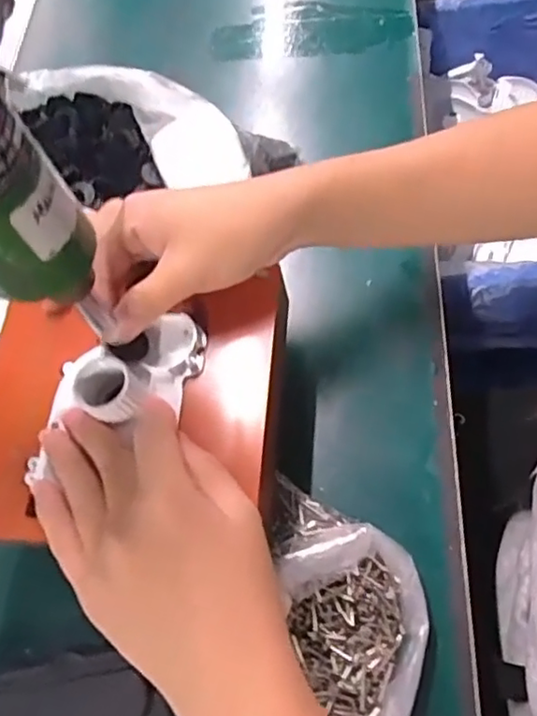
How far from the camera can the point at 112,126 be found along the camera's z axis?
17.91 inches

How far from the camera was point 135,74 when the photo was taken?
0.434 metres

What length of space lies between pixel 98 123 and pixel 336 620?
0.376 meters

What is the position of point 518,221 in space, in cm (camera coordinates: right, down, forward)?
(15.2, -8.4, 35.3)

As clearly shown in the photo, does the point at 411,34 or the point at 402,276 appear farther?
the point at 411,34

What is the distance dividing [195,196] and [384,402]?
6.71 inches

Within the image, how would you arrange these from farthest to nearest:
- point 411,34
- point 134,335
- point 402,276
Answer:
point 411,34, point 402,276, point 134,335

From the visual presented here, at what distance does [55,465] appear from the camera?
0.991ft

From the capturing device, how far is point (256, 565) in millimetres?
259

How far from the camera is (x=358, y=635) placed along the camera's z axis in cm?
32.3

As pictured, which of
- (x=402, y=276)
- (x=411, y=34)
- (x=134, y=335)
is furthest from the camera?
(x=411, y=34)

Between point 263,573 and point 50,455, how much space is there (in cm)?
11.9

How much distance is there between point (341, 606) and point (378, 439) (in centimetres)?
9.5

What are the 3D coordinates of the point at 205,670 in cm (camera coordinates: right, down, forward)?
(-2.1, 11.3, 24.0)

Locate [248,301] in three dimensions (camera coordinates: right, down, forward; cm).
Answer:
(-0.9, -3.2, 33.6)

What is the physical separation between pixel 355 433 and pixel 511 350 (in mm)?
332

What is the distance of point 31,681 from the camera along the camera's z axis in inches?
12.90

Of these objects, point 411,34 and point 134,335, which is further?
point 411,34

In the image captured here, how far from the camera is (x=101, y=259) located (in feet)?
1.010

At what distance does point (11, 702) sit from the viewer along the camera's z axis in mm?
324

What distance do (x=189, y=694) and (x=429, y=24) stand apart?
75.6 centimetres

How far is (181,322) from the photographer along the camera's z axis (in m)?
0.329
